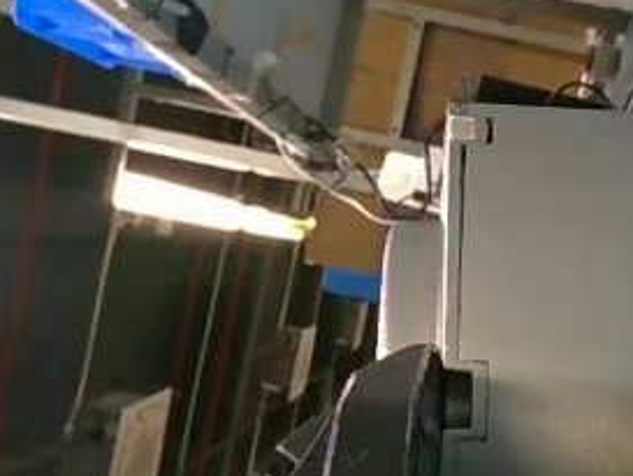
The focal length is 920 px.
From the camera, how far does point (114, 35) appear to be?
2.589ft

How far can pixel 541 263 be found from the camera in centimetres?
9.3

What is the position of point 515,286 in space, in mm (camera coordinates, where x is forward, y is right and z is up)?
(92, 20, -5)

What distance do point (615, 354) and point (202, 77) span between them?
78.0 cm

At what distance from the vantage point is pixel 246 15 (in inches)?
36.18

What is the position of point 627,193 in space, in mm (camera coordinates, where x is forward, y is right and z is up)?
(98, 34, 5)

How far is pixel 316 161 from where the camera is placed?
4.563 feet

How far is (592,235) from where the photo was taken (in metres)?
0.095

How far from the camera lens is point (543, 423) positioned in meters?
0.086

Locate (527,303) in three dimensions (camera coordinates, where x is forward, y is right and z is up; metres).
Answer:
(0.091, 0.021, -0.007)

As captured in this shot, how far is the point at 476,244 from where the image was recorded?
0.313ft

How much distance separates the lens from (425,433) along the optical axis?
7.9 centimetres

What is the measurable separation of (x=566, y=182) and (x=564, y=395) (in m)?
0.026

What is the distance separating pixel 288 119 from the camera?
3.702ft
